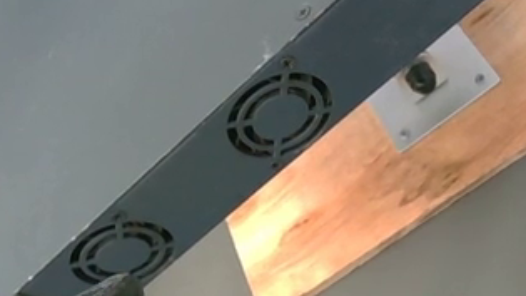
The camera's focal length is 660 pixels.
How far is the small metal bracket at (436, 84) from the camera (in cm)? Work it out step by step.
Real size ≈ 9.9 cm
Opposite edges: (383, 124), (479, 52)
Apparent size = √((479 − 383)² + (124 − 52)²) = 120 px
Distance from the camera = focal length × real size / apparent size = 660 × 9.9 / 120 = 54.5 cm
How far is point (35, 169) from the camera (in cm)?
25.6
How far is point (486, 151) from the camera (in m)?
0.505
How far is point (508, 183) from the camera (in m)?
0.495
